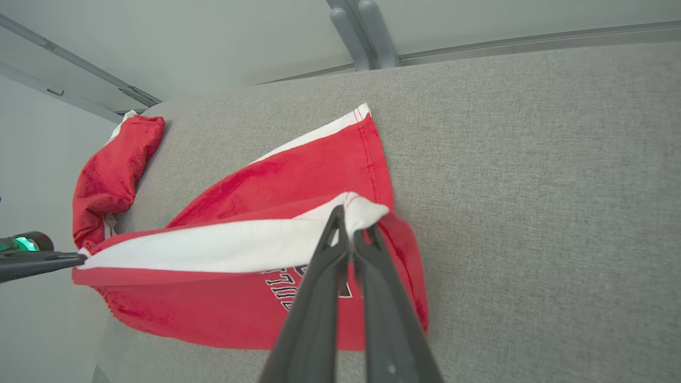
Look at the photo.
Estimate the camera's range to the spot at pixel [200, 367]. The spot at pixel [200, 367] sits about 285 millimetres away.
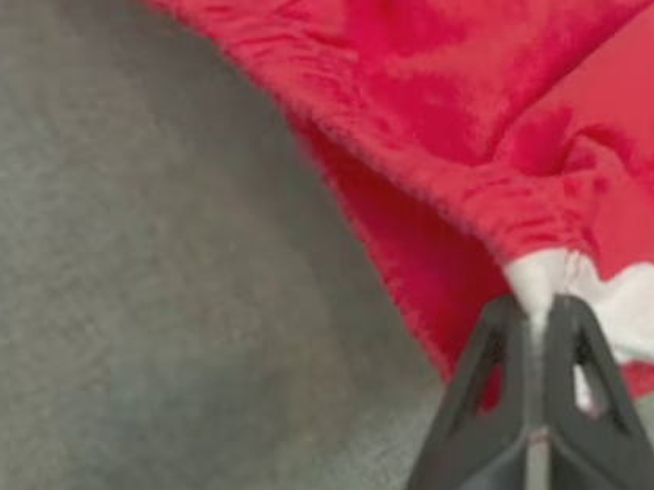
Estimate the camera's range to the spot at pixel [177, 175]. The spot at pixel [177, 175] sits about 195 millimetres away.
